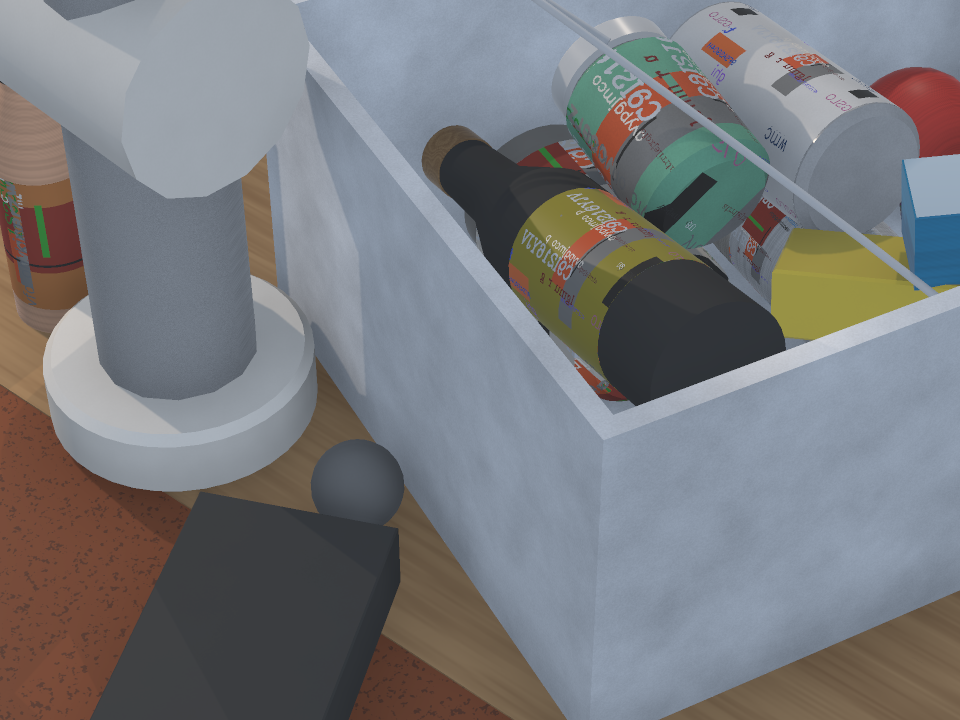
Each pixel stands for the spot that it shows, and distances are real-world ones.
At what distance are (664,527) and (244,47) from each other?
0.799ft

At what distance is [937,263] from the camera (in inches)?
35.12

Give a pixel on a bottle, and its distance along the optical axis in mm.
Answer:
[601,272], 859 mm

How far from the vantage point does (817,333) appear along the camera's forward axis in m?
0.925

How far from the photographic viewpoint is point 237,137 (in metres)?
0.868

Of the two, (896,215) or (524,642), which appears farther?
(896,215)

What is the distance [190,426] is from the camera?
0.947 meters

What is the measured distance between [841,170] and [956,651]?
0.208 meters

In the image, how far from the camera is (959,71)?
1176 mm

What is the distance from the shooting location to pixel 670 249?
0.861 m

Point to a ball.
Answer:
(358, 482)

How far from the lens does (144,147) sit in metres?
0.834

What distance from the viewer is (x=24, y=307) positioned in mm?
1040

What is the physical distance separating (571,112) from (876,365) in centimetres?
21.4

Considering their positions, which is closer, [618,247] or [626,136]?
[618,247]

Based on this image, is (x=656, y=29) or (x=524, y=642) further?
(x=656, y=29)

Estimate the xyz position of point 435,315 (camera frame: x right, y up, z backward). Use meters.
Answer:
(-0.017, 0.017, -0.862)

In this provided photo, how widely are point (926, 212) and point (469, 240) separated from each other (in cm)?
18.9

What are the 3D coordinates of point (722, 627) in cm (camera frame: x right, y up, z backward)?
(9.4, -10.3, -85.5)
